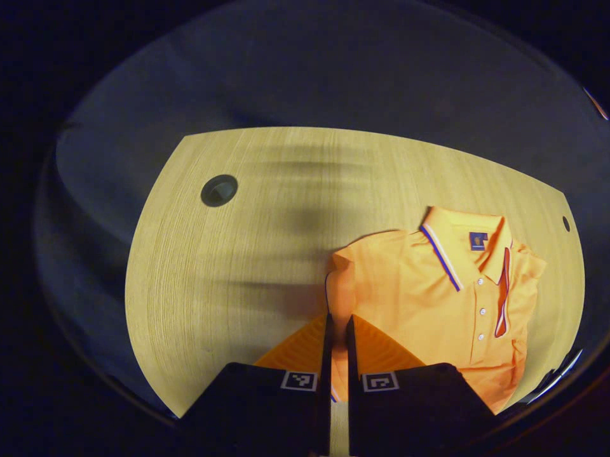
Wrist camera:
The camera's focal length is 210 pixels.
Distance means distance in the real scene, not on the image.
Straight-line distance, point x=445, y=305 to point x=234, y=120: 47.2 centimetres.
Between the orange polo shirt at x=440, y=298 and point x=224, y=132, the greater distance from the camera belongs to point x=224, y=132.
Of the two, point x=234, y=120 and the wooden table at x=236, y=254, the one nearest the camera is the wooden table at x=236, y=254.
Point x=243, y=336 and point x=176, y=160 differ in depth, and the closer of them is point x=243, y=336.
The estimated depth of point x=249, y=303 from the camera is 21.9 centimetres.
By my estimate, point x=185, y=259 is 24.5 centimetres from the camera.
Point x=445, y=305 is at a depth of 19.5 centimetres.
